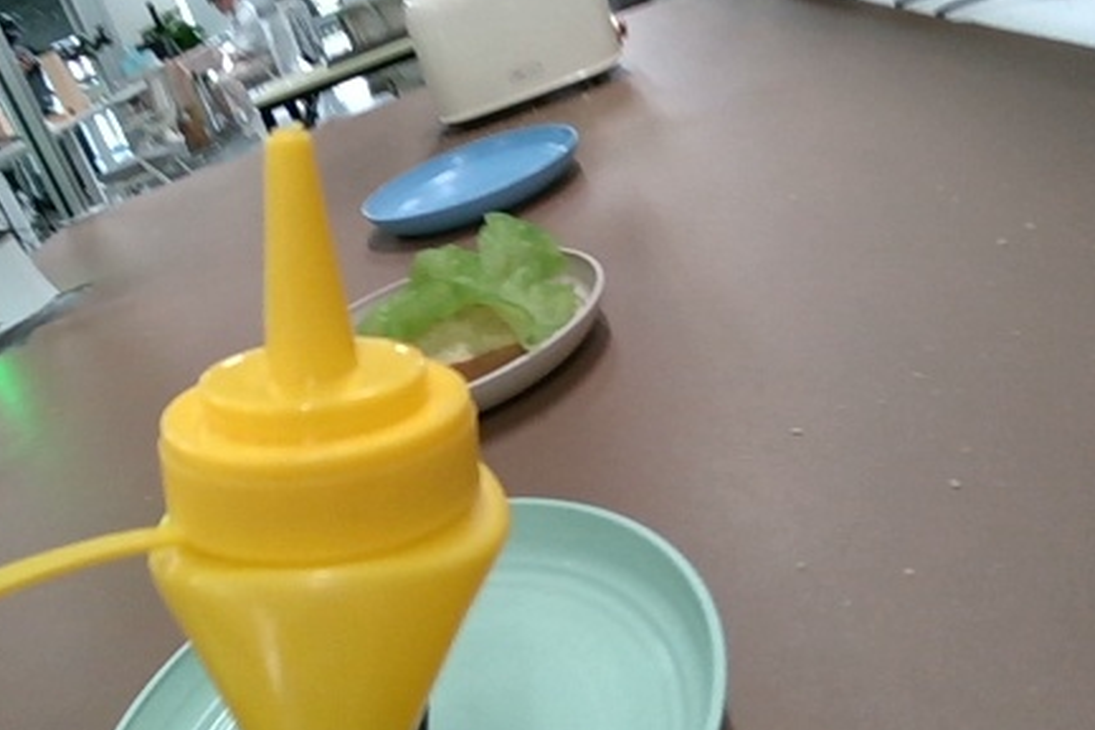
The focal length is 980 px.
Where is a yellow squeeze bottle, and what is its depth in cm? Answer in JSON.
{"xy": [335, 523], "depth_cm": 10.8}
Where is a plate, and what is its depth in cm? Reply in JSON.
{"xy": [584, 680], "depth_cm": 29.6}
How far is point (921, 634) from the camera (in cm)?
27.5
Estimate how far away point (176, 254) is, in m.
1.109
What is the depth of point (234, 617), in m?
0.108
